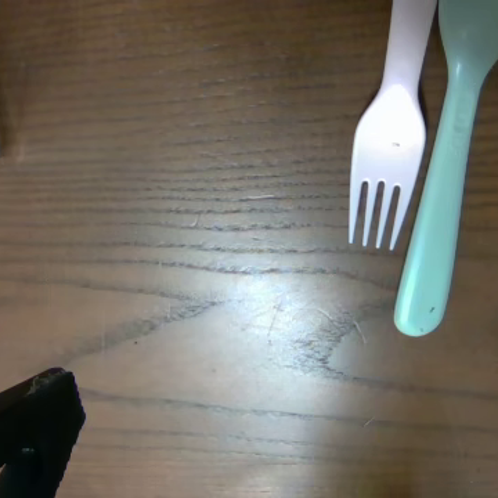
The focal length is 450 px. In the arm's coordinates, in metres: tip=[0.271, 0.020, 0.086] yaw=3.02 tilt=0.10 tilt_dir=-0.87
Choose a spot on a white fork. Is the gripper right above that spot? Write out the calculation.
White fork: pixel (392, 132)
Going straight down, the gripper lands at: (306, 247)
Gap right in the image ~ 0.029 m
Gap up in the image ~ 0.049 m
Image right, in the arm's axes = (cos(yaw), sin(yaw)) = (cos(3.02), sin(3.02)) = (-0.993, 0.121)
Image up, in the arm's axes = (-sin(yaw), cos(yaw)) = (-0.121, -0.993)
Move = gap right * image right + gap up * image up = 0.029 * (-0.993, 0.121) + 0.049 * (-0.121, -0.993) = (-0.035, -0.045) m
Goal = tip + move = (0.271, 0.020) + (-0.035, -0.045) = (0.236, -0.025) m
Distance to move = sqrt((-0.035)**2 + (-0.045)**2) = 0.057 m
Lined up (within 0.02 m)? 0.057 >= 0.02, so no
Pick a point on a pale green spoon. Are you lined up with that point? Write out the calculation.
Pale green spoon: pixel (480, 22)
Going straight down, the gripper lands at: (306, 247)
Gap right in the image ~ 0.056 m
Gap up in the image ~ 0.084 m
Image right, in the arm's axes = (cos(yaw), sin(yaw)) = (cos(3.02), sin(3.02)) = (-0.993, 0.121)
Image up, in the arm's axes = (-sin(yaw), cos(yaw)) = (-0.121, -0.993)
Move = gap right * image right + gap up * image up = 0.056 * (-0.993, 0.121) + 0.084 * (-0.121, -0.993) = (-0.066, -0.077) m
Goal = tip + move = (0.271, 0.020) + (-0.066, -0.077) = (0.205, -0.057) m
Distance to move = sqrt((-0.066)**2 + (-0.077)**2) = 0.101 m
Lined up (within 0.02 m)? 0.101 >= 0.02, so no
